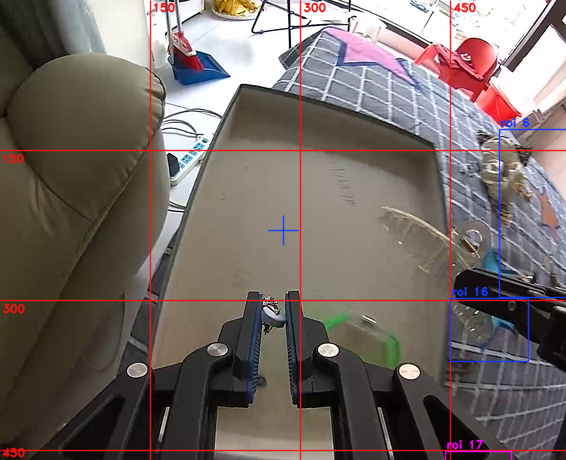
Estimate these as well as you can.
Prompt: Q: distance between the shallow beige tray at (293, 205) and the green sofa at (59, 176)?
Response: 12.9 inches

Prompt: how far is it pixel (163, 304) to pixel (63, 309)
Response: 15.1 inches

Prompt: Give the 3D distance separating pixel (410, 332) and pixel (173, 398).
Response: 7.8 inches

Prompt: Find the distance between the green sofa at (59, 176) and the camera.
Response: 10.3 inches

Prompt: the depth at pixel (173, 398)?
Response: 2.2 inches

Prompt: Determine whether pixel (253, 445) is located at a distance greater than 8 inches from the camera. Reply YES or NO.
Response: NO

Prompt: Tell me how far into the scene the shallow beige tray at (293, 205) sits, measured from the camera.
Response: 8.4 inches

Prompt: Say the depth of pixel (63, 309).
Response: 13.0 inches

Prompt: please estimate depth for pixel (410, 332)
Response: 7.5 inches

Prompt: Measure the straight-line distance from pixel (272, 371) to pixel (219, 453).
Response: 2.8 inches

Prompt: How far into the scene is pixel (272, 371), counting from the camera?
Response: 6.4 inches

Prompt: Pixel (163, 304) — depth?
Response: 5.7 inches

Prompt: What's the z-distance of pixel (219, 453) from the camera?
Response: 4.5 inches

